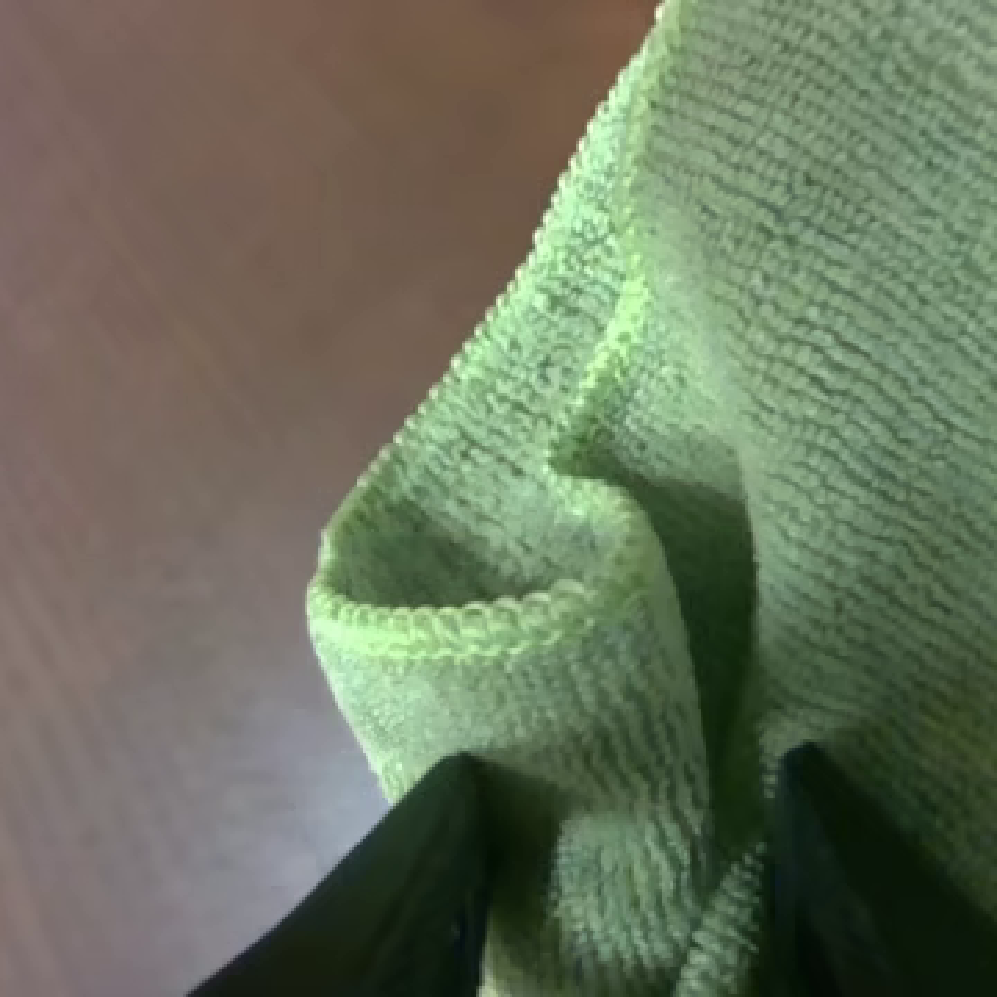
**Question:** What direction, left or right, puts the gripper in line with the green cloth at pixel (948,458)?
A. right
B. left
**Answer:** A

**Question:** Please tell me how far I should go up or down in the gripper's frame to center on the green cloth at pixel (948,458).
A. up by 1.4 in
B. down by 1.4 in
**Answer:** A

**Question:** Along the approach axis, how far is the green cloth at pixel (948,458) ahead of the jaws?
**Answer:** 0.5 in.

